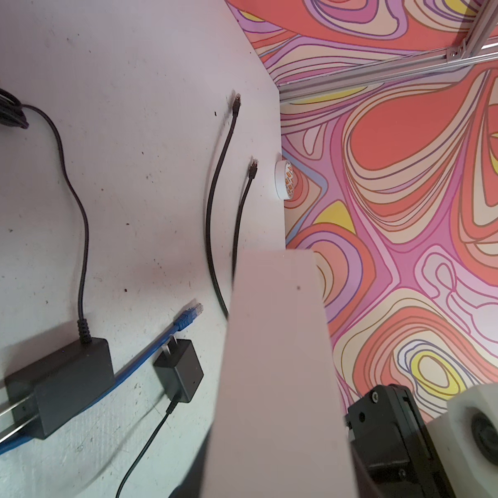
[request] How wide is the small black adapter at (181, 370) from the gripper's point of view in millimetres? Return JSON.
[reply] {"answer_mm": 41}
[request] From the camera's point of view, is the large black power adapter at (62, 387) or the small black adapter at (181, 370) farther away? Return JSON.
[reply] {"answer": "small black adapter"}
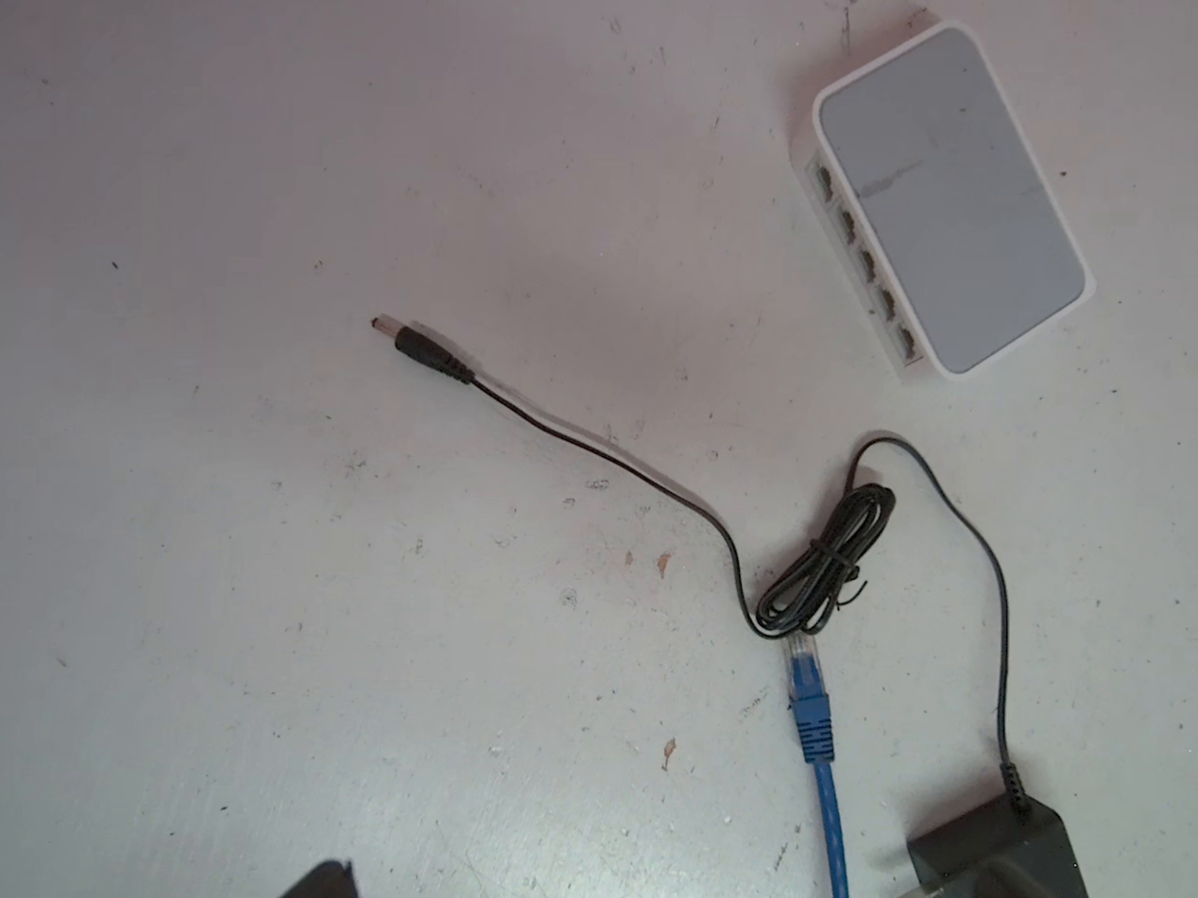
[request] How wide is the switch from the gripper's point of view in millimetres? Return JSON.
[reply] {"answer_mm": 73}
